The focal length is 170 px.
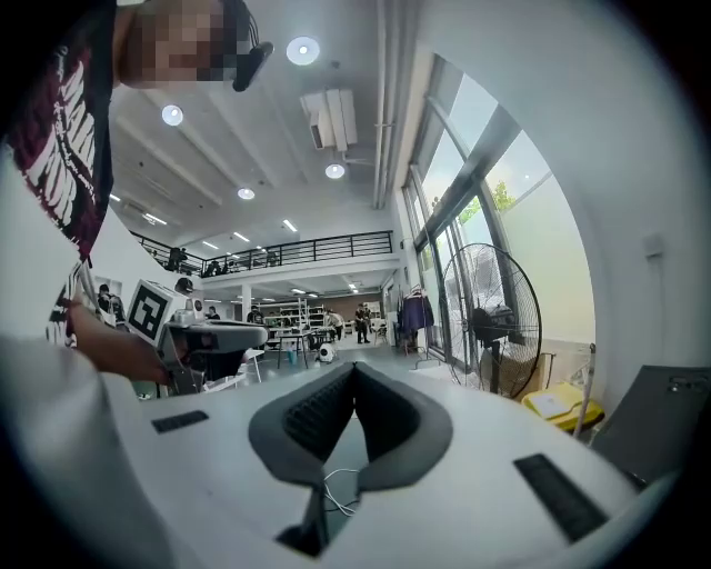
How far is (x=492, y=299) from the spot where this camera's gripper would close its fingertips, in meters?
2.184

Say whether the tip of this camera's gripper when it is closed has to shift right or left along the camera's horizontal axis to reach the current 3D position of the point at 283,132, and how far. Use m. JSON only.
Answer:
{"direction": "left", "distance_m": 1.667}

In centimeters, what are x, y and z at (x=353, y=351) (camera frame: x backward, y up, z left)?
(-452.3, -206.3, -1.8)

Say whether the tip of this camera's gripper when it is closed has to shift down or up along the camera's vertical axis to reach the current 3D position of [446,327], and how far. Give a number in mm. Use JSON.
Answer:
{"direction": "down", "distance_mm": 830}

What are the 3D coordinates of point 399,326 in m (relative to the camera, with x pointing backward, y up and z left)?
(-3.865, -1.131, -1.115)

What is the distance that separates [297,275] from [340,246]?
5.582 ft

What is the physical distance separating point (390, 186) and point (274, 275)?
467.0cm

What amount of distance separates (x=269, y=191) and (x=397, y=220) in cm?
449.1

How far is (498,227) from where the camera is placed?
1367 millimetres

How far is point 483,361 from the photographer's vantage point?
1.142m

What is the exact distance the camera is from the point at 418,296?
126.43 inches

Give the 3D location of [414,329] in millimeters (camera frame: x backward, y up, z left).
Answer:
(-3200, -1021, -1256)

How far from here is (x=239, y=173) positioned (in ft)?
13.785

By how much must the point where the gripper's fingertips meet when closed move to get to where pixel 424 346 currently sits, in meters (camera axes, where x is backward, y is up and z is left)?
(-3.524, -1.537, -1.712)

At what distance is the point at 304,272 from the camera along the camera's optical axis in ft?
17.211

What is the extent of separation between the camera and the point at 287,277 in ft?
17.252

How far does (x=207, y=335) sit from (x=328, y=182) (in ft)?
19.945

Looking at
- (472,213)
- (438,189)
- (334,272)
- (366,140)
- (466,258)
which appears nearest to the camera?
(472,213)

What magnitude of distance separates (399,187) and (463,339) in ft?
14.210

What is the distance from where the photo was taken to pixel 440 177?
242.6 cm

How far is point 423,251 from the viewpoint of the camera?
3.852m

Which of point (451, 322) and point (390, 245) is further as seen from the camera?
point (390, 245)

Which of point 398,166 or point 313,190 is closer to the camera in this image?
point 398,166

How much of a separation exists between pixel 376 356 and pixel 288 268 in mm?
3776

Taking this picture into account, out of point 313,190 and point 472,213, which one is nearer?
point 472,213

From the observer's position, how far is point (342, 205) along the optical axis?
5.353 meters

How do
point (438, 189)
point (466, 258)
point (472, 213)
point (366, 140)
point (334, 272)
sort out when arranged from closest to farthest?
point (472, 213) < point (466, 258) < point (438, 189) < point (366, 140) < point (334, 272)
